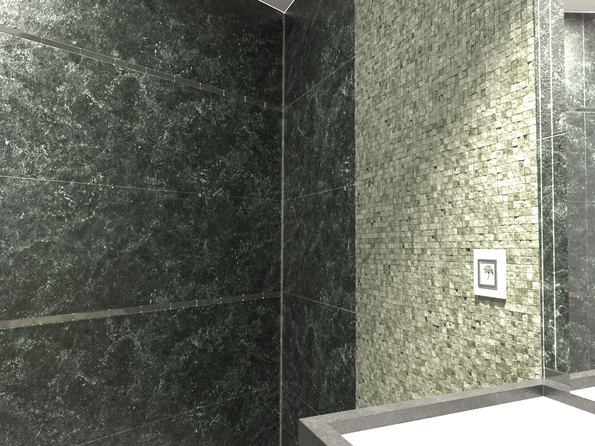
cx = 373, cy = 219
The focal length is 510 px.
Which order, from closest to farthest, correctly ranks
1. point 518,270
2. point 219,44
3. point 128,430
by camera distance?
point 518,270
point 128,430
point 219,44

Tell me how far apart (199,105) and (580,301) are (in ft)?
7.21

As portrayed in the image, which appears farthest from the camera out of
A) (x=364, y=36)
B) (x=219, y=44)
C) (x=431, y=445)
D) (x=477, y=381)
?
(x=219, y=44)

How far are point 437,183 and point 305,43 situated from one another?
1.56 metres

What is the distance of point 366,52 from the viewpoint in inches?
83.3

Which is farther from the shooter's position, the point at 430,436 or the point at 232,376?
the point at 232,376

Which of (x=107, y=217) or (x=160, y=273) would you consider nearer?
(x=107, y=217)

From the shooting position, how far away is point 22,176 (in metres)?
1.98

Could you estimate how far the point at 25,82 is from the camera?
2.00 m

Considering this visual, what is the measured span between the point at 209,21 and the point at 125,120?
2.49 feet

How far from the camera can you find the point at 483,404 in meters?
1.08

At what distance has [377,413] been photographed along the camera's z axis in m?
0.96

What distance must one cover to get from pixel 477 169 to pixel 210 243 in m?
1.70

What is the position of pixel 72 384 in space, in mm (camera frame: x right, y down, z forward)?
(-1250, 688, 2110)

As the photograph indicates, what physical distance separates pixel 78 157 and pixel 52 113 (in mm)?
197

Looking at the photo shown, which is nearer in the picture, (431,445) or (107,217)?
(431,445)

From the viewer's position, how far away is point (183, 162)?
2.56 m

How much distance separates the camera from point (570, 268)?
1.10 metres

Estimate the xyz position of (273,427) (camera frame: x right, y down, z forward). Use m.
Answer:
(-0.59, 1.23, 3.00)

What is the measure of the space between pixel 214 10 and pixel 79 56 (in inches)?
32.1

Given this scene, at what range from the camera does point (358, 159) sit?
2.16 m

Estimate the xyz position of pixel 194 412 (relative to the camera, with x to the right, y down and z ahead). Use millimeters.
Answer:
(-909, 976, 2569)

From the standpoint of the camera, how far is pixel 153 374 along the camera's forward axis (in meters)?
2.40
